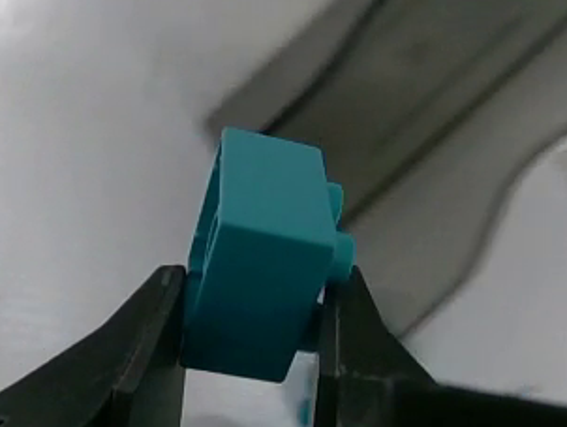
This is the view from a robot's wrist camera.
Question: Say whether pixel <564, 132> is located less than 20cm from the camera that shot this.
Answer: no

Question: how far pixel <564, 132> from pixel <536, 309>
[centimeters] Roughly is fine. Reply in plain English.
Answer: I get 10cm.

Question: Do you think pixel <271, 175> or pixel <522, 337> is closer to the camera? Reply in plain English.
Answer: Pixel <271, 175> is closer.

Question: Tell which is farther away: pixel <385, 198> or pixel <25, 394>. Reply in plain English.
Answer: Pixel <385, 198> is further.

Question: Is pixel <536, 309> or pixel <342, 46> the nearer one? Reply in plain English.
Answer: Pixel <342, 46>, by the look of it.

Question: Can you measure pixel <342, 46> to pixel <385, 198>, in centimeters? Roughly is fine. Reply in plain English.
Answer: ~6cm

